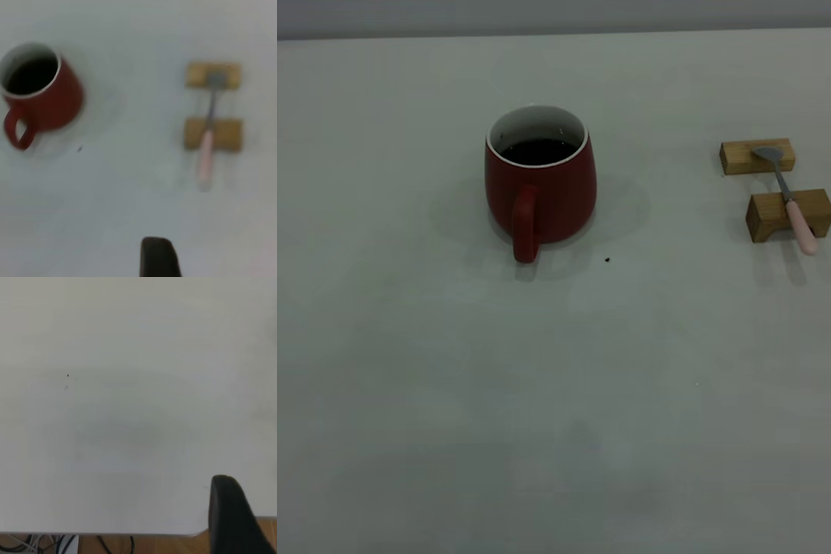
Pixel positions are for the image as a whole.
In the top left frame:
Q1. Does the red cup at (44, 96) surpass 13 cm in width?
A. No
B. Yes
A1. A.

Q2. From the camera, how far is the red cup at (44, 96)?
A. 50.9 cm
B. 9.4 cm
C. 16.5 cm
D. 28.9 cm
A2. A.

